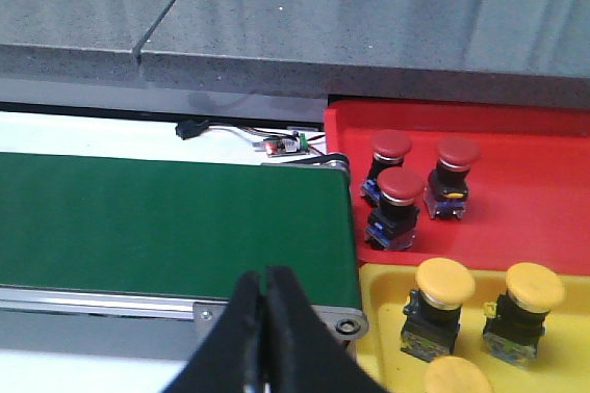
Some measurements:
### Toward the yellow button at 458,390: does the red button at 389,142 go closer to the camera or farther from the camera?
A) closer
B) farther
A

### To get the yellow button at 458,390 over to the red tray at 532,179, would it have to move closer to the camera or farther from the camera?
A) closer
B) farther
B

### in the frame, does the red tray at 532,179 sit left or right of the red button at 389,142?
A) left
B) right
B

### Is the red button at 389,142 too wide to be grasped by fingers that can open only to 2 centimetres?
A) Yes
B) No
A

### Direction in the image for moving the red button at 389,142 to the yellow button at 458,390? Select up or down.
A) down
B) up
A

